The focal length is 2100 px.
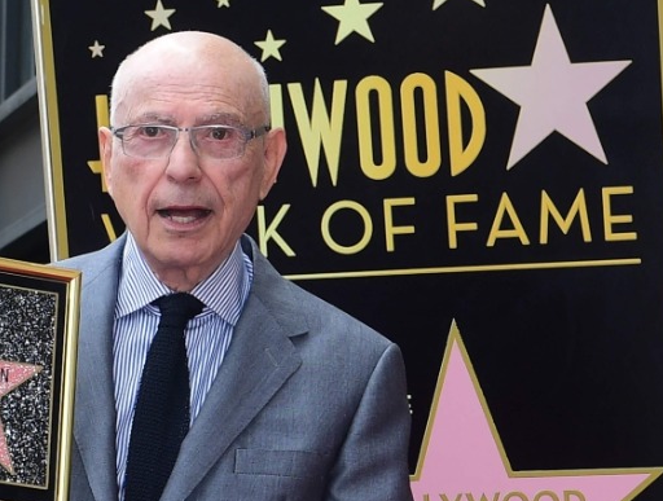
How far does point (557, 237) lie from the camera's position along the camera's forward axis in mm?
5253

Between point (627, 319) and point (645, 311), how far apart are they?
0.05 m

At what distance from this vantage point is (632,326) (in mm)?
5200

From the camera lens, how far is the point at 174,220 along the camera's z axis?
3.97m

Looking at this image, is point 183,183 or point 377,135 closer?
point 183,183

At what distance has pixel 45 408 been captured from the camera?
3898 millimetres

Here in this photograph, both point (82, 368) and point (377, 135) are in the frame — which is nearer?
point (82, 368)

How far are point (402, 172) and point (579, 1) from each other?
62 centimetres

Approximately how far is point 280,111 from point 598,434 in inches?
45.0

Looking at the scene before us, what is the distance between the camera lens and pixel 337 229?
5378mm

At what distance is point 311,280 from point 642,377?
2.86 feet

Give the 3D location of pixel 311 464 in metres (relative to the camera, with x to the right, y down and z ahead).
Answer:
(-0.04, 0.39, 3.89)

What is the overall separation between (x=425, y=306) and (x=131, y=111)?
4.97 feet

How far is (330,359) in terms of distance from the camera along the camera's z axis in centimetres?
403

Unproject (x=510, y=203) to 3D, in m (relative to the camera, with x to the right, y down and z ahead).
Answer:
(0.45, -0.12, 5.28)

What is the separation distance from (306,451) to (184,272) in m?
0.42

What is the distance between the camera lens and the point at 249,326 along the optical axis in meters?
4.04

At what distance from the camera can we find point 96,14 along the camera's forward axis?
550 cm

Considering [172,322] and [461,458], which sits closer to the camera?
[172,322]

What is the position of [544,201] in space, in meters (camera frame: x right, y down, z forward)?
(0.53, -0.12, 5.27)

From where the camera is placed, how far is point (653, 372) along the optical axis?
5.17 metres
